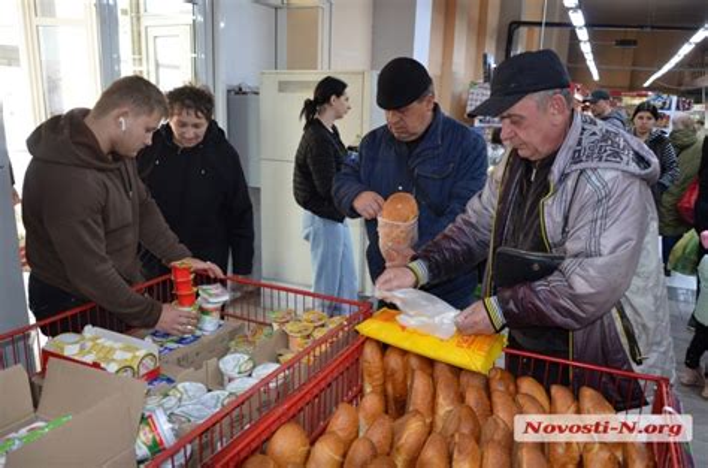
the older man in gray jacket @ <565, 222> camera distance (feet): 7.3
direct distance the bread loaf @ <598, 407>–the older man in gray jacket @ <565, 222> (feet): 1.7
